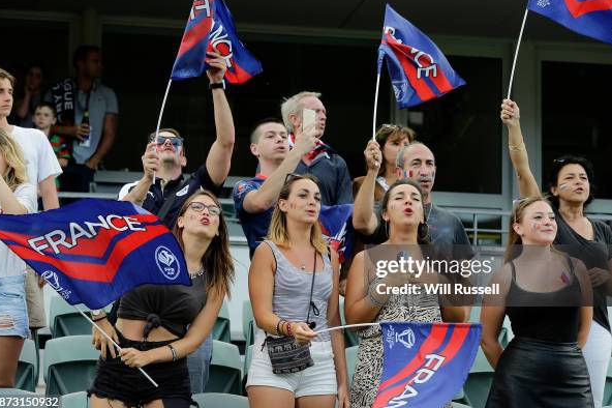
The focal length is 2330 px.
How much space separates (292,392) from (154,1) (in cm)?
1281

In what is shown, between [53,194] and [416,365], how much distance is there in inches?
123

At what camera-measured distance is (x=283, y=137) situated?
512 inches

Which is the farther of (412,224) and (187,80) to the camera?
(187,80)

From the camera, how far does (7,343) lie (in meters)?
11.7

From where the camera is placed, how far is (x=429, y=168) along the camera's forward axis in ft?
42.9

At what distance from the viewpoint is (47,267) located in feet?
35.8

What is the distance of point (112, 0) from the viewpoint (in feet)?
77.2

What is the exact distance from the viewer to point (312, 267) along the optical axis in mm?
11578

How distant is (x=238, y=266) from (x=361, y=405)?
7.83 metres

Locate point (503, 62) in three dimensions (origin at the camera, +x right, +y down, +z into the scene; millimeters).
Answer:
(2150, -1532, 25312)

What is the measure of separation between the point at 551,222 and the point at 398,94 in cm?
257

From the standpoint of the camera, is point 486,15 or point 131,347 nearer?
point 131,347

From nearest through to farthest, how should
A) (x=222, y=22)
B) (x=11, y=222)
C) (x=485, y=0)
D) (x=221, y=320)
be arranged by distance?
(x=11, y=222) < (x=222, y=22) < (x=221, y=320) < (x=485, y=0)

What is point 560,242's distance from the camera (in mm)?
12429

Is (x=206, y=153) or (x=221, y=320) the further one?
(x=206, y=153)

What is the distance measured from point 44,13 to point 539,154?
5.52 metres

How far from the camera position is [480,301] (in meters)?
11.7

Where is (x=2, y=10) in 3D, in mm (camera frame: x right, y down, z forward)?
(-3077, -1955, 23643)

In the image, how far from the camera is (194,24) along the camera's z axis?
1264 cm

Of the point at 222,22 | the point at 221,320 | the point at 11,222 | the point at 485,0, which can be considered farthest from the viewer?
the point at 485,0

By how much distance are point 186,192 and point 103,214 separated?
1.22 meters

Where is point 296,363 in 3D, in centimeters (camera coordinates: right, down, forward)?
(-5, 75, 1098)
